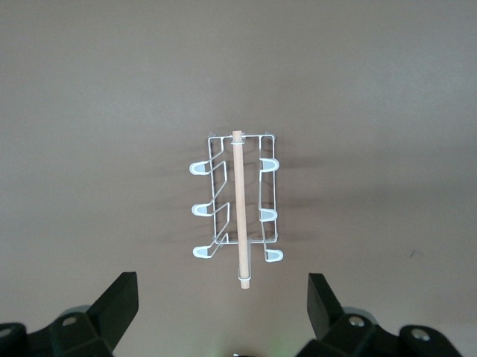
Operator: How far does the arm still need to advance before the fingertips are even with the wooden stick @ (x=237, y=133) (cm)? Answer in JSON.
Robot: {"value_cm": 25.8}
